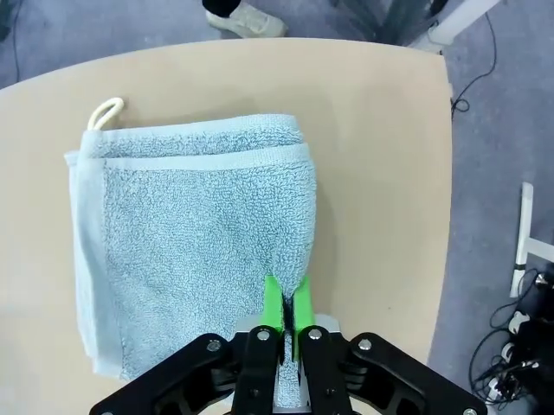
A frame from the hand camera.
- Measure how much further back the surface at (467, 192) is relative to the towel at (200, 226). [inches] Tell me briefly.
- Close to 35.1 inches.
- What's the z-distance of the surface at (235, 309) from the camera? [inches] Answer in a sentence.
- It's about 6.2 inches away.
- Looking at this photo, is the surface at (516, 205) or the surface at (216, 317) farther from where the picture was taken? Answer in a sentence.
- The surface at (516, 205), it's more distant.
- Seen from the camera, which is farther off, the surface at (472, 117) or the surface at (303, 270)? Tell me briefly.
- Looks like the surface at (472, 117).
- If you stretched a string from the surface at (216, 317) straight to the towel at (200, 226), how long would it be? [inches] Tell me briefly.
- roughly 2.0 inches
- Judging from the image, how far is the surface at (259, 258) from the surface at (235, 309)? [inches] Tell me briefly.
- About 1.3 inches, straight-line.
- Estimate how far the surface at (516, 205) lies from the surface at (303, 270) in the physical scene. [inches] Answer in a sentence.
- The distance is about 52.4 inches.
- the depth at the surface at (259, 258)? [inches] Answer in a sentence.
- That's 5.8 inches.
